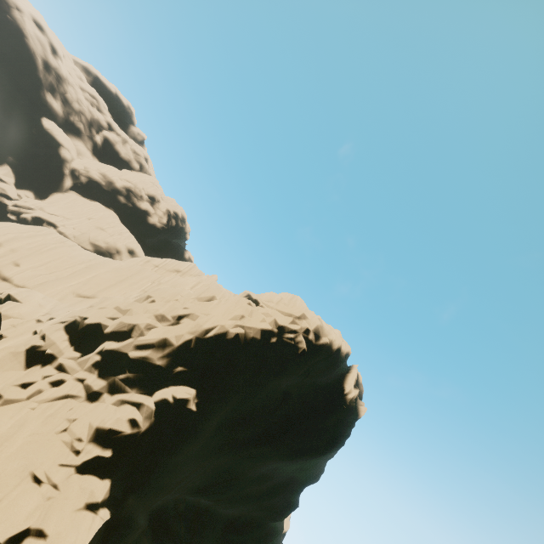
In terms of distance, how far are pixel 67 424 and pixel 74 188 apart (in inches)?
3423

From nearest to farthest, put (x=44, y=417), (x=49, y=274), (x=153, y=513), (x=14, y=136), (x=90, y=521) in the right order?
(x=90, y=521), (x=44, y=417), (x=153, y=513), (x=49, y=274), (x=14, y=136)

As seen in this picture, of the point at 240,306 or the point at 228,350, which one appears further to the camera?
the point at 240,306

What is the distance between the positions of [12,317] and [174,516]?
17.2 meters

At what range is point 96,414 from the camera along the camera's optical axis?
550 inches

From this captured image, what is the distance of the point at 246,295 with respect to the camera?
808 inches

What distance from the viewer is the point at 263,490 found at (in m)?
20.9

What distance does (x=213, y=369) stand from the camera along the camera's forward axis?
615 inches

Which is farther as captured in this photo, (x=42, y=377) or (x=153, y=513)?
(x=153, y=513)

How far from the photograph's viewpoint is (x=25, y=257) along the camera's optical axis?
25.2 m

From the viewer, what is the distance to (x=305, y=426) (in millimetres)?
18516

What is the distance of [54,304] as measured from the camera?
21250 mm

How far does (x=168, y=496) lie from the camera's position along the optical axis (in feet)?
57.6

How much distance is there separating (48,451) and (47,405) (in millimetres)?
2841

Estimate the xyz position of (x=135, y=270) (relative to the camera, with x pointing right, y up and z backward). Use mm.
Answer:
(-16928, 158, -33750)

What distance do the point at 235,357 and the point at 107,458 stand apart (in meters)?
7.51

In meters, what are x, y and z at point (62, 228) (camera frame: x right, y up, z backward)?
(-49.49, 10.34, -64.25)

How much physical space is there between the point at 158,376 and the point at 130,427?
263 cm

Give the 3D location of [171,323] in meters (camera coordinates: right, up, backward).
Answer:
(-6.34, -3.24, -17.12)

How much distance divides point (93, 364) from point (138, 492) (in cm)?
726

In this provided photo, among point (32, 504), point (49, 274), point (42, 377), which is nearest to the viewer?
point (32, 504)

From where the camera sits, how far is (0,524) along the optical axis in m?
9.54

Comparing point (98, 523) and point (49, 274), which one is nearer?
point (98, 523)
